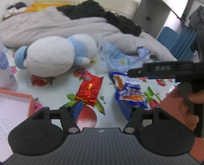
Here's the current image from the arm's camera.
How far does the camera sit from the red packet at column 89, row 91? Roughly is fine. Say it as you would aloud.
two hundred forty-seven millimetres
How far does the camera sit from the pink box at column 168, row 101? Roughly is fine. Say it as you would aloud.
two hundred forty-nine millimetres
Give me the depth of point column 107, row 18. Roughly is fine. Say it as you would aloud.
five hundred ninety millimetres
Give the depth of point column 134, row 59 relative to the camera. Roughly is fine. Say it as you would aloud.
three hundred seventy-four millimetres
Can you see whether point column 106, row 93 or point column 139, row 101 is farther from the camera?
point column 106, row 93
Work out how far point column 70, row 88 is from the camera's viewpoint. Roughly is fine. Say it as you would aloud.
two hundred fifty-two millimetres
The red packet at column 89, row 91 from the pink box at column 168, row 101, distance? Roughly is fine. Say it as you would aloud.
two hundred forty-eight millimetres
